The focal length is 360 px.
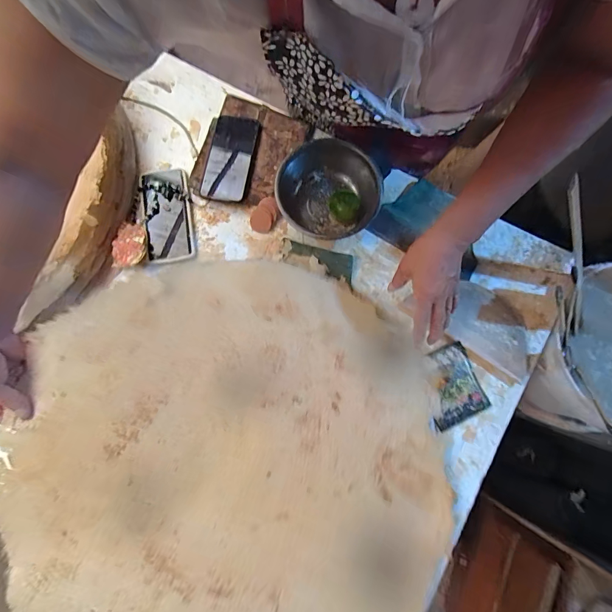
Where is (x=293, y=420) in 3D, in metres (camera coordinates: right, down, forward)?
(-0.018, 0.162, 0.511)

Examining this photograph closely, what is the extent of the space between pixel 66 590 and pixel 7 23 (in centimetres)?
61.5

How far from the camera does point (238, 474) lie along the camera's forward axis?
19.81 inches

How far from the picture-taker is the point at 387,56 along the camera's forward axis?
290 mm

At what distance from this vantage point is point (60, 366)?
1.464 ft

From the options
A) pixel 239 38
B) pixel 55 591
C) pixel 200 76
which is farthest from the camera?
pixel 239 38

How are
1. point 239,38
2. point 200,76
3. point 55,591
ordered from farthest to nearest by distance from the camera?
point 239,38 → point 200,76 → point 55,591

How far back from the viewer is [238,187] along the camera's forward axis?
611 millimetres

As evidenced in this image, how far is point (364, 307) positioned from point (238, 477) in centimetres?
30.0

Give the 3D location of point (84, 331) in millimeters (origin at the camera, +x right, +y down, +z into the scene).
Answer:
(-277, 32, 452)

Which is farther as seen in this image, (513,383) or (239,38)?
(239,38)

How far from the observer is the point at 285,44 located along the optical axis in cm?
27.0

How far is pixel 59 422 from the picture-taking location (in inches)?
17.70

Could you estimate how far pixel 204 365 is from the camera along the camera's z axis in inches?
19.65

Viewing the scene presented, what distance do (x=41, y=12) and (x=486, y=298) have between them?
1.979ft

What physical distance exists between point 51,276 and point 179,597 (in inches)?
18.65

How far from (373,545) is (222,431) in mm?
264

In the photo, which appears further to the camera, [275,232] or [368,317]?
[275,232]

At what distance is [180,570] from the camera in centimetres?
49.0

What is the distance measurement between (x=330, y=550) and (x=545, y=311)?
0.492 meters

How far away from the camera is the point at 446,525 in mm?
503

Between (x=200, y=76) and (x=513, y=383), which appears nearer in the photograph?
(x=513, y=383)

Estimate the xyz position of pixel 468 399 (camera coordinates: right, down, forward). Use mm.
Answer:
(251, 144, 558)
